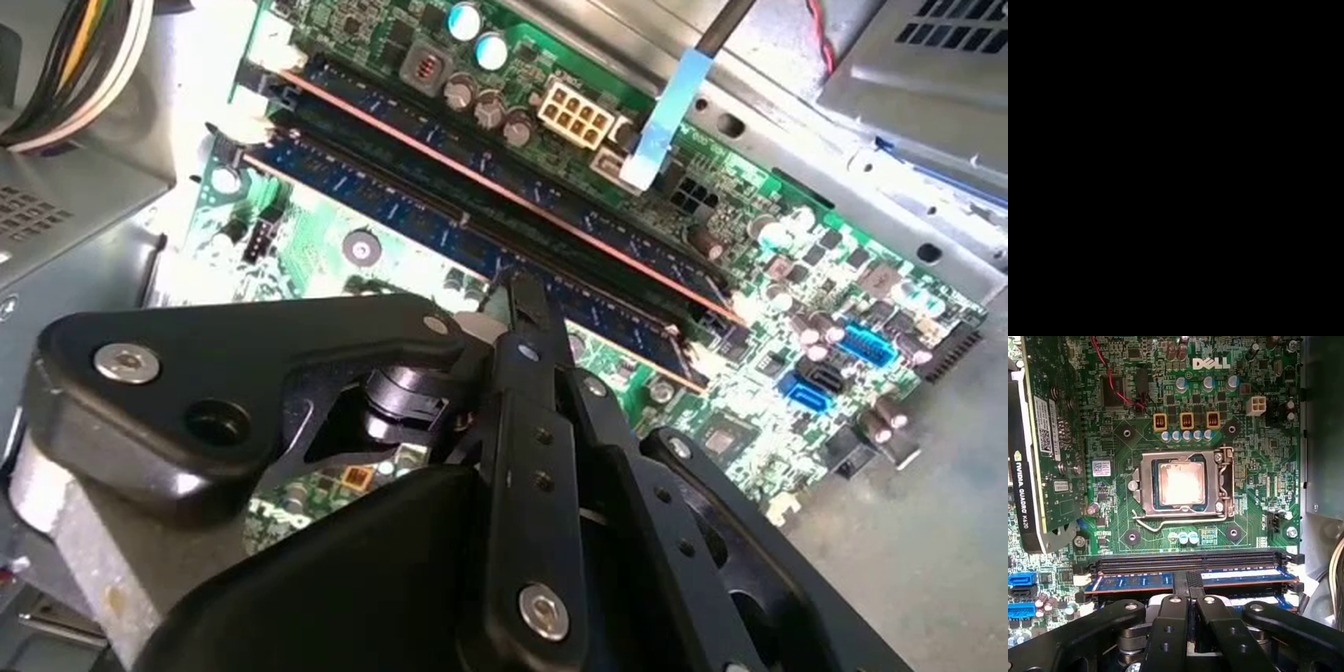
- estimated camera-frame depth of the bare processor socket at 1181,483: 20 centimeters
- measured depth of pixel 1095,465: 20 centimeters
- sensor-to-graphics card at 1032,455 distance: 13 centimeters
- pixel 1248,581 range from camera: 18 centimeters
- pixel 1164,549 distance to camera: 21 centimeters
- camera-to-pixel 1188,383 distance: 20 centimeters
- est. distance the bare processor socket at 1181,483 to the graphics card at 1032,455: 10 centimeters
